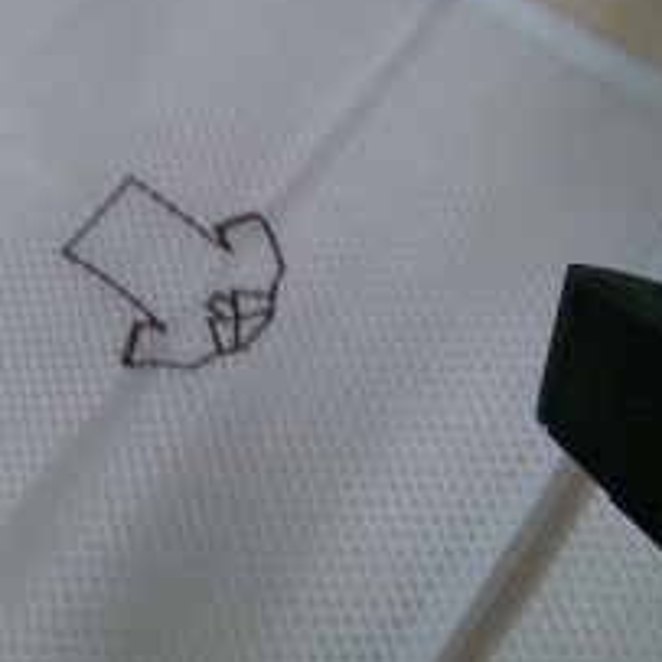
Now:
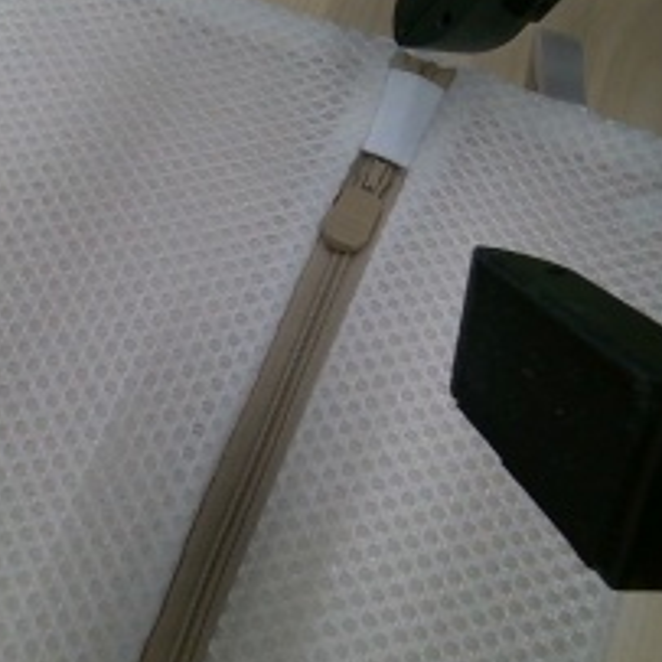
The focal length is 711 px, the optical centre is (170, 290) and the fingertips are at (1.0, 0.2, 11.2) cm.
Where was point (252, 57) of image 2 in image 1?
[646, 112]
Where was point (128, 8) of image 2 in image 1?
[547, 60]
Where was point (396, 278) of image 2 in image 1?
out of view
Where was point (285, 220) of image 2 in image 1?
out of view
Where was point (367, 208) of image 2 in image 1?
out of view
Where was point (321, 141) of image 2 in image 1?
out of view
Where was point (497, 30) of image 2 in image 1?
out of view
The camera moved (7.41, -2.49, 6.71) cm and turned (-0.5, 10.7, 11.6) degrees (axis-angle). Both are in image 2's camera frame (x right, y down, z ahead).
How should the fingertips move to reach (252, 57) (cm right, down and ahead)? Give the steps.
In image 1: (646, 112)
Lens distortion: small
Without the rotation = (646, 112) rotated by (0.5, -10.7, -11.6) degrees = (435, 51)
Shift in x = 435 - 252 = 183 px
Pixels from centre = 435 - 170 = 265 px
Depth = (focal length × move right - pixels from centre × move ahead) / shift = (711 × 7.41 - 265 × 6.71) / 183 = (5268.51 - 1778.15) / 183 = 3490.36 / 183 = 19.1 cm
Right of the camera = (x - centre x) × depth / focal length = (252 - 170) × 19.1 / 711 = 2.2 cm
Down from the camera = (y - centre y) × depth / focal length = (57 - 290) × 19.1 / 711 = -6.3 cm
Offset = (right, down, depth) - fingertips = (2.2, -6.3, 19.1) - (1.0, 0.2, 11.2) = (1.2, -6.5, 7.9) cm
Between the fingers? no
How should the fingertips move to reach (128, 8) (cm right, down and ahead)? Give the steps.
In image 1: (547, 60)
Lens distortion: small
Without the rotation = (547, 60) rotated by (0.5, -10.7, -11.6) degrees = (343, 16)
Shift in x = 343 - 128 = 215 px
Pixels from centre = 343 - 170 = 173 px
Depth = (focal length × move right - pixels from centre × move ahead) / shift = (711 × 7.41 - 173 × 6.71) / 215 = (5268.51 - 1160.83) / 215 = 4107.68 / 215 = 19.1 cm
Right of the camera = (x - centre x) × depth / focal length = (128 - 170) × 19.1 / 711 = -1.1 cm
Down from the camera = (y - centre y) × depth / focal length = (8 - 290) × 19.1 / 711 = -7.6 cm
Offset = (right, down, depth) - fingertips = (-1.1, -7.6, 19.1) - (1.0, 0.2, 11.2) = (-2.1, -7.8, 7.9) cm
Between the fingers? no
